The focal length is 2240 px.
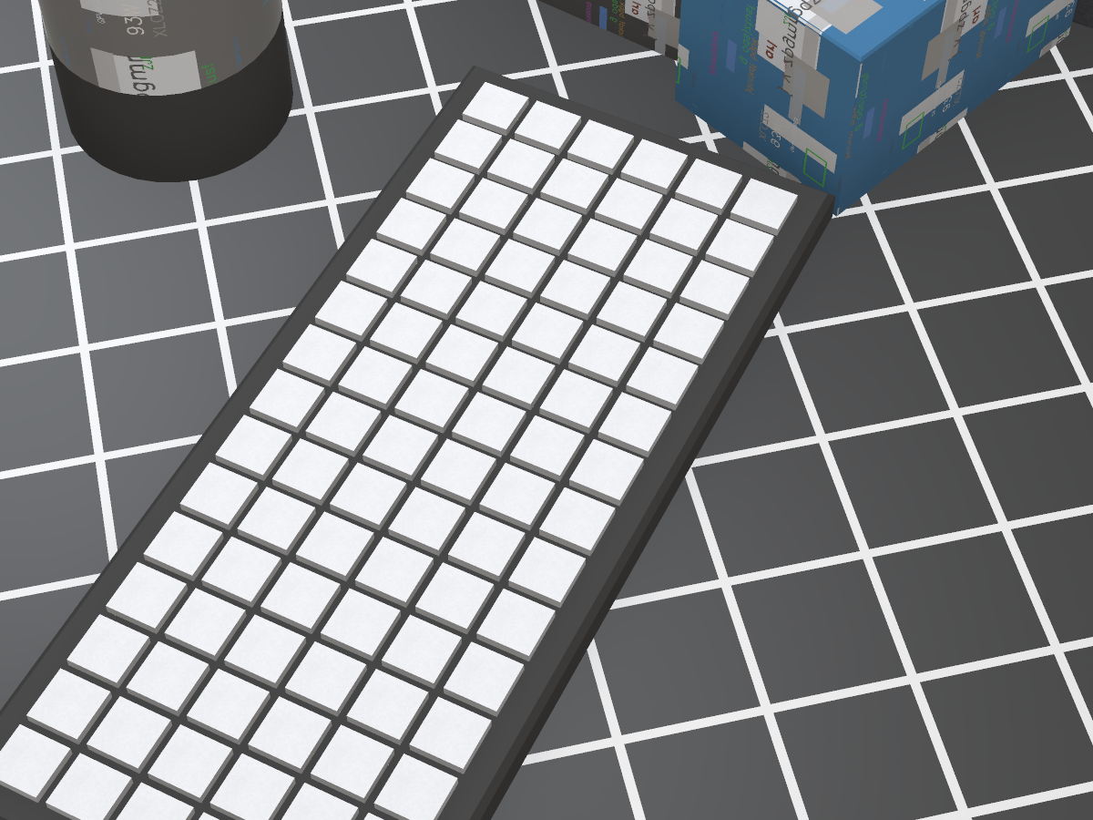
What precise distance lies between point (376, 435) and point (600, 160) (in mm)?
127

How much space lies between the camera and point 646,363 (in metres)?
0.665

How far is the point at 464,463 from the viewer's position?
643 mm

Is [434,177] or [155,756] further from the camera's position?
[434,177]

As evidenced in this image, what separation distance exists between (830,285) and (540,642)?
16.6cm

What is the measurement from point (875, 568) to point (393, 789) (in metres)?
0.156

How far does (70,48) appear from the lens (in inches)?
27.34

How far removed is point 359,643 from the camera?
1.992ft

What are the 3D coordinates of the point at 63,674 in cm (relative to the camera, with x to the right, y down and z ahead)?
(-13.0, 7.1, 60.1)

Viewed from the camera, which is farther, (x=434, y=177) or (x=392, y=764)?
(x=434, y=177)

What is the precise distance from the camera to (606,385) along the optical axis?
2.164 ft

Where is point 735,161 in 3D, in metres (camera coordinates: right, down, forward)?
(0.061, -0.080, 0.717)

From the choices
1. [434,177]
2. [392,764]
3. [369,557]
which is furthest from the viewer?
[434,177]

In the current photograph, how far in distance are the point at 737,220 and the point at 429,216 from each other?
96mm

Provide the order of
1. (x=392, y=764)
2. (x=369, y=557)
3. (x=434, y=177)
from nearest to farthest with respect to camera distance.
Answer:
(x=392, y=764), (x=369, y=557), (x=434, y=177)

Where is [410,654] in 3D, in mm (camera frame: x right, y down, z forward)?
(-37, 66, 605)

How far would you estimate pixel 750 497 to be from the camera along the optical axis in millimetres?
657

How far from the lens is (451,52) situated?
2.515 ft

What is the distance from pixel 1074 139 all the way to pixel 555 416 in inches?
8.43

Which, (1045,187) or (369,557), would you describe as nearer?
(369,557)

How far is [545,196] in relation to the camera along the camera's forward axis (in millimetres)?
706

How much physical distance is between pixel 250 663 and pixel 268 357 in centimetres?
10.7

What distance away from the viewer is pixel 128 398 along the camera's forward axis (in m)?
0.678
